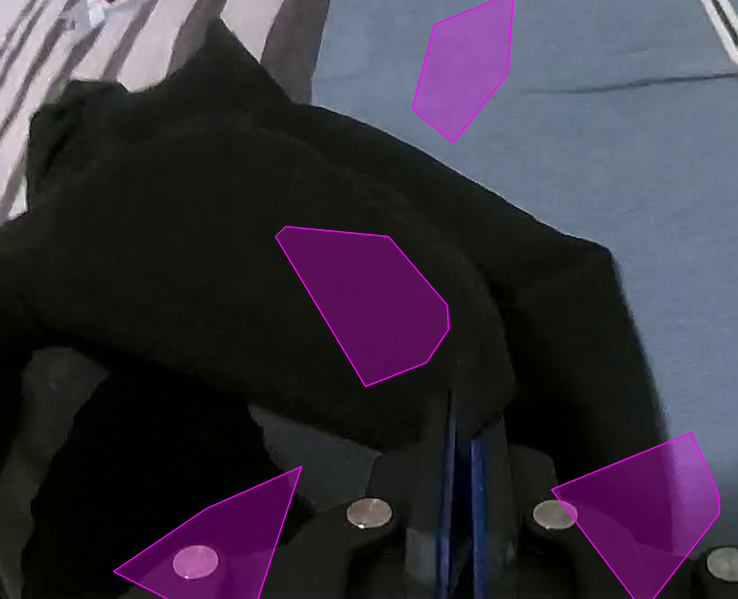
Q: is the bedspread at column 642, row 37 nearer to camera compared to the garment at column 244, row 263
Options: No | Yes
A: No
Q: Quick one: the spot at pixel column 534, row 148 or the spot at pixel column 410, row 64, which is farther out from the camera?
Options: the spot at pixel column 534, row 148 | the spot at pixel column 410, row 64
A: the spot at pixel column 410, row 64
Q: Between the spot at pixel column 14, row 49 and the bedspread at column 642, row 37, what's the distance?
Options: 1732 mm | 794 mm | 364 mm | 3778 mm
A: 794 mm
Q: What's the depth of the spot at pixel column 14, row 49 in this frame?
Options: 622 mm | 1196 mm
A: 622 mm
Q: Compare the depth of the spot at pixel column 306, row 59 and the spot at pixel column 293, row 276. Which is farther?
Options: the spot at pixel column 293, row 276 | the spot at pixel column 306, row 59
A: the spot at pixel column 306, row 59
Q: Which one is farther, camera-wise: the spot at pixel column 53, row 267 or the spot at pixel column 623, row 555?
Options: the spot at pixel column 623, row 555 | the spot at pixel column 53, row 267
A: the spot at pixel column 53, row 267
